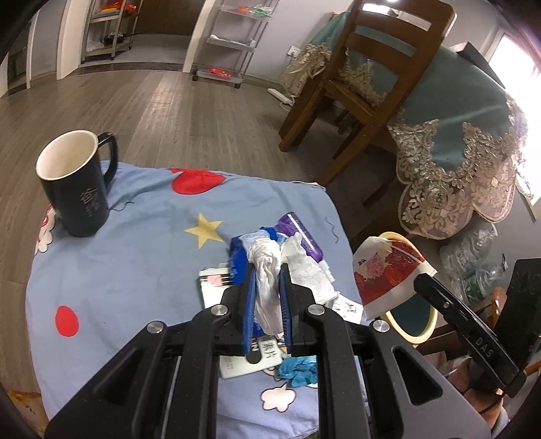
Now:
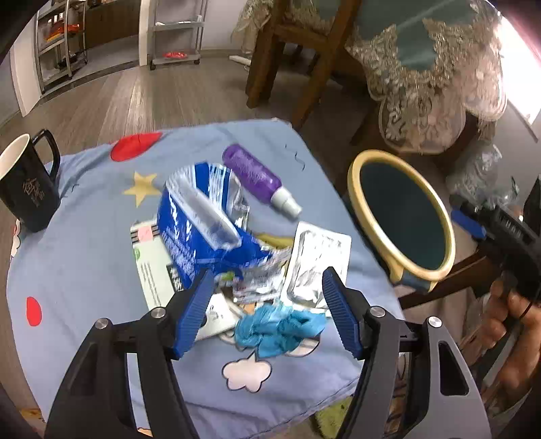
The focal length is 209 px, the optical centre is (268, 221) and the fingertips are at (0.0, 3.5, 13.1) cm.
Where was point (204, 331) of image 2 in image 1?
[255, 367]
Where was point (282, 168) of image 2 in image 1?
[321, 239]
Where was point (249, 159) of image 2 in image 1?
[303, 231]
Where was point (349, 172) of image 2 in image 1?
[364, 243]
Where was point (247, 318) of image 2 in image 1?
[290, 358]
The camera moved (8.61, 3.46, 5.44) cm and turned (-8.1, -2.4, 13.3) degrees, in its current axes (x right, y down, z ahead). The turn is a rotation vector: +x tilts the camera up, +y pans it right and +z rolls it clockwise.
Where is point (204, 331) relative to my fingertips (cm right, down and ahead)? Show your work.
In image 1: (255, 367)
Lens distortion: too large to triangulate
Depth ≈ 15.4 cm
Right of the camera ≈ -5.4 cm
Down from the camera ≈ 9.4 cm
From the fingertips = (right, down, depth) - fingertips = (-5.4, 9.4, 15.4) - (0.0, 3.5, 13.1) = (-5.4, 5.9, 2.3) cm
Between the fingers? no
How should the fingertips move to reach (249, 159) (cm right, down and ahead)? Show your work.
In image 1: (303, 231)
Lens distortion: small
Without the rotation = (303, 231) rotated by (8.1, 2.4, -13.3) degrees = (310, 192)
Parallax in x = 310 - 249 = 61 px
Pixels from centre = 310 - 268 = 42 px
Depth = (focal length * move right - pixels from centre * move ahead) / parallax = (209 * 8.61 - 42 * 5.44) / 61 = (1799.49 - 228.48) / 61 = 1571.01 / 61 = 25.8 cm
Right of the camera ≈ -2.3 cm
Down from the camera ≈ -7.9 cm
From the fingertips = (right, down, depth) - fingertips = (-2.3, -7.9, 25.8) - (0.0, 3.5, 13.1) = (-2.3, -11.4, 12.7) cm
Between the fingers? no
